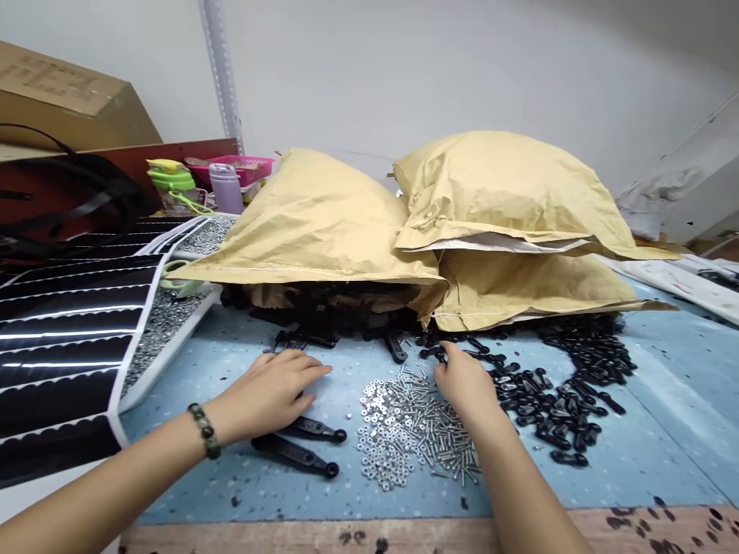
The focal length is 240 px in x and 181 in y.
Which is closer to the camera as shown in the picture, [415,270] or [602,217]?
[415,270]

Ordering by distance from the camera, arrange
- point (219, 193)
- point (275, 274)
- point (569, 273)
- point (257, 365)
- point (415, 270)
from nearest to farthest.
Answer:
point (257, 365) < point (275, 274) < point (415, 270) < point (569, 273) < point (219, 193)

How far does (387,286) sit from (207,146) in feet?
2.815

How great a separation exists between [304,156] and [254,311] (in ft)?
1.644

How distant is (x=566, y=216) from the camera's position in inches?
17.86

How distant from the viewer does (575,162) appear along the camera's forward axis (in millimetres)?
491

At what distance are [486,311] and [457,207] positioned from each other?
0.916 ft

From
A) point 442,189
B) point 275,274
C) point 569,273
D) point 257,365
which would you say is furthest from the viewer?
point 569,273

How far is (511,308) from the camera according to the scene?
0.481 meters

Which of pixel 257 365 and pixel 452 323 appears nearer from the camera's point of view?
pixel 257 365

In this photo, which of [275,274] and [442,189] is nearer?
[275,274]

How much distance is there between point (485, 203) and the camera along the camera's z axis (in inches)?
17.51

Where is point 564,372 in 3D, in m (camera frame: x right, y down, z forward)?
(0.367, 0.238, 0.442)

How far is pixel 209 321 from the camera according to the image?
1.361ft

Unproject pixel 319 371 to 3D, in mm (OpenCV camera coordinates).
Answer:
(-61, 155, 302)

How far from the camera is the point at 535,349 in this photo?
18.99 inches

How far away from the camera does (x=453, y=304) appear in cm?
46.1

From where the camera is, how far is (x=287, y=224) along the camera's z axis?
38.2 centimetres

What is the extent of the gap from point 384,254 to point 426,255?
0.093 meters

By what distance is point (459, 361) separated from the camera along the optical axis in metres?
0.338

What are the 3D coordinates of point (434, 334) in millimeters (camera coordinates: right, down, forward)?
(124, 145, 454)

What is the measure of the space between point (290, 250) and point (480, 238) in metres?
0.316

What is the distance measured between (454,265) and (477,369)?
28.1 cm
